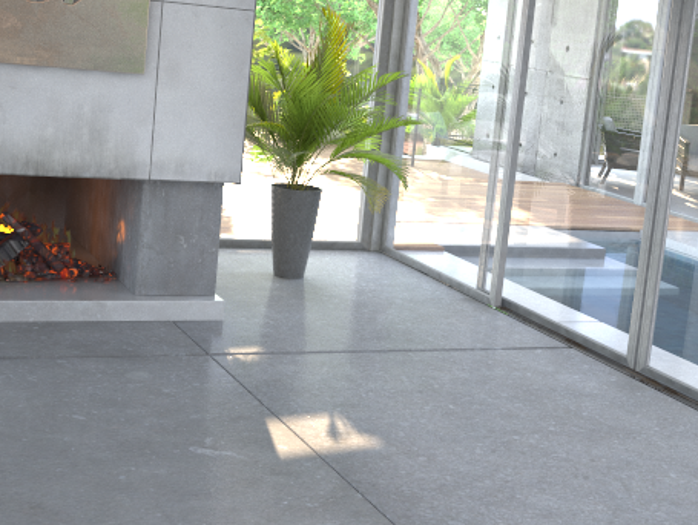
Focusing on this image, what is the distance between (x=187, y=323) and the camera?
752 centimetres

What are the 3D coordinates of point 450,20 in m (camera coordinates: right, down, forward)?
(0.69, -1.66, 9.27)

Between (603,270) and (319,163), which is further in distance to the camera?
(319,163)

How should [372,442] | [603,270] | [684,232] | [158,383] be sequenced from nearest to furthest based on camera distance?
[372,442] → [158,383] → [684,232] → [603,270]

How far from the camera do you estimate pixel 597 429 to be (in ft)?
20.4

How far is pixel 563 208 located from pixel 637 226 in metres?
0.77

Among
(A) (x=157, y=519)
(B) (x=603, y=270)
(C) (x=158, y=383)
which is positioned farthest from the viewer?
(B) (x=603, y=270)

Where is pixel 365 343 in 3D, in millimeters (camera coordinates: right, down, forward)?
(95, 438, 7436)

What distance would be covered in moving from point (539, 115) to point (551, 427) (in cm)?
272

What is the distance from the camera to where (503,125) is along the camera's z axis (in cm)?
856

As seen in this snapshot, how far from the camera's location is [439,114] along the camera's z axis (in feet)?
30.8

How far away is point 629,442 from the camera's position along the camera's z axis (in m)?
6.06

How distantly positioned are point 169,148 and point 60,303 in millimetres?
993

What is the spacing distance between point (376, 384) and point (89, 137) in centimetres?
200

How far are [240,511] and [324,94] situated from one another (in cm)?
446

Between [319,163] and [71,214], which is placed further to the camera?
[319,163]

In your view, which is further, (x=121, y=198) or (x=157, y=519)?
(x=121, y=198)

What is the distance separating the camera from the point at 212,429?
5755mm

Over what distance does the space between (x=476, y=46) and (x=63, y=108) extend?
9.83 feet

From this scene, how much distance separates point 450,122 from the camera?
9245 mm

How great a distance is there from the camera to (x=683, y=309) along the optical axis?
6959 millimetres

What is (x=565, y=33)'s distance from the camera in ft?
26.4

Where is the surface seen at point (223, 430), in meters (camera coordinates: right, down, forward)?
(-0.52, 0.70, 5.75)
